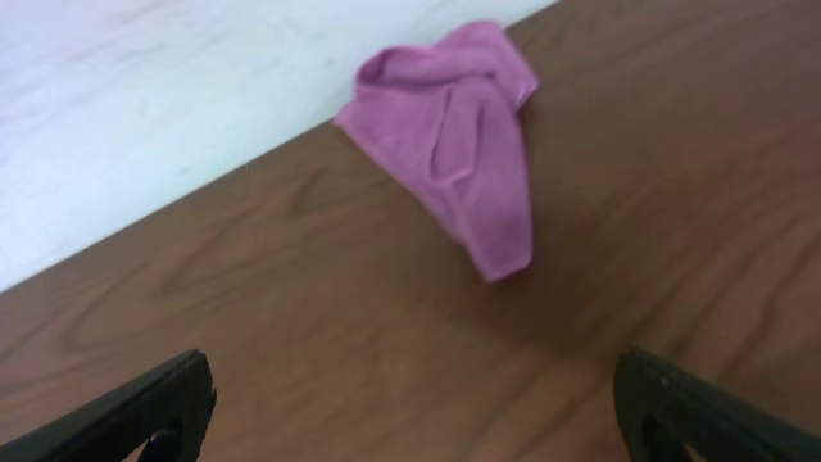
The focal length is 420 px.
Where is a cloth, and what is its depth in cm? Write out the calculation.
Location: (429, 119)
Edge pixels: (414, 194), (535, 78)
Span in pixels = √((535 − 414)² + (194 − 78)²) = 168 px
Real span ≈ 13.5 cm
Depth = focal length × real span ÷ span in pixels = 420 × 13.5 ÷ 168 = 33.8 cm
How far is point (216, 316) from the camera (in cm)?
33.3
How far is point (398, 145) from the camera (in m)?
0.351
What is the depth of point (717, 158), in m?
0.277
